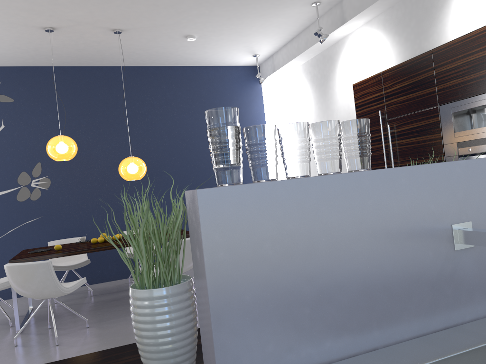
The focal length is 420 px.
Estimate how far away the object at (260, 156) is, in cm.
90.2
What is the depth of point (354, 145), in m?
0.953
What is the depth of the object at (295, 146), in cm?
93.1
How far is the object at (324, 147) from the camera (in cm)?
96.0
